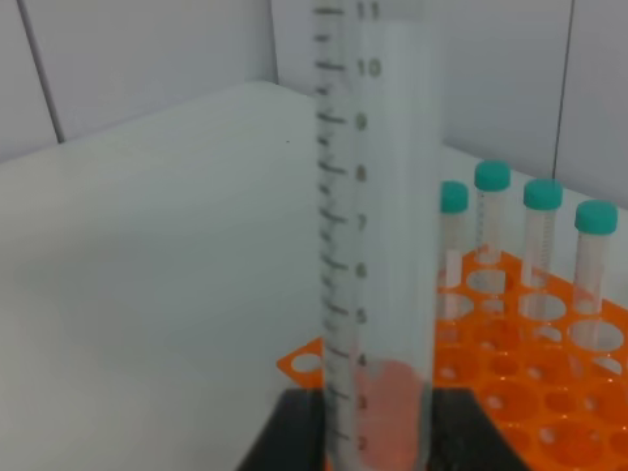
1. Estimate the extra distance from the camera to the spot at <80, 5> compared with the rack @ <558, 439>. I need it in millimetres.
411
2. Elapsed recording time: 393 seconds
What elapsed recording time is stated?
The stated elapsed recording time is 393 seconds.
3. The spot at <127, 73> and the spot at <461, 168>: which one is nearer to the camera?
spot at <461, 168>
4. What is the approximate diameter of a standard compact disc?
About 12 centimetres
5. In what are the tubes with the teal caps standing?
In the orange rack
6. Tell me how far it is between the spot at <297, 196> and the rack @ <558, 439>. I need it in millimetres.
378
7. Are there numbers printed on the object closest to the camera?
Yes, numbers are printed along its side.
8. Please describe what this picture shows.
A clear graduated tube is seen close up in front of an orange rack that holds several capped tubes on a pale surface.
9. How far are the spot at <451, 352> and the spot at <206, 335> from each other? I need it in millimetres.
178
